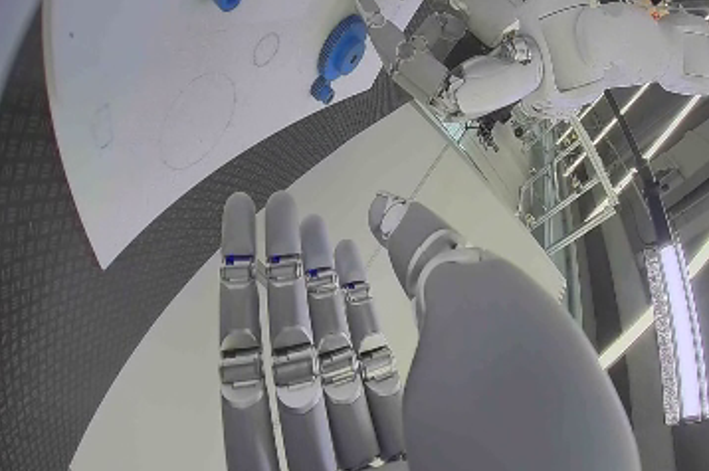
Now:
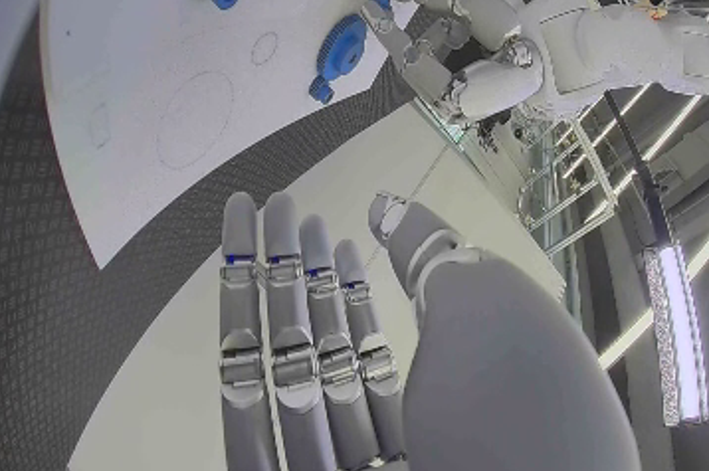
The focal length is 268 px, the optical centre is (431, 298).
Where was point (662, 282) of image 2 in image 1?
[662, 278]
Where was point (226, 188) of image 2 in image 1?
[228, 189]
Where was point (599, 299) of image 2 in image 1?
[599, 298]
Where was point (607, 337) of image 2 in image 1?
[607, 336]
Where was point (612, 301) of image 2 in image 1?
[613, 300]
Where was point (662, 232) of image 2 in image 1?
[662, 230]
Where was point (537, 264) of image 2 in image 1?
[537, 263]
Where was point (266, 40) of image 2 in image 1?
[268, 41]
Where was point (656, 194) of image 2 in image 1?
[657, 193]
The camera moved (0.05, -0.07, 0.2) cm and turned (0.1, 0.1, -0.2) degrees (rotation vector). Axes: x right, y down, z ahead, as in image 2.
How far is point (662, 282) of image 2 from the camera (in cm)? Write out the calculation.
Match in image 1: (662, 278)
Lens distortion: too large to triangulate
Estimated depth ≈ 51.6 cm
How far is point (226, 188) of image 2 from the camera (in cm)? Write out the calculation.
Match in image 1: (228, 189)
Lens distortion: too large to triangulate
Estimated depth ≈ 21.6 cm
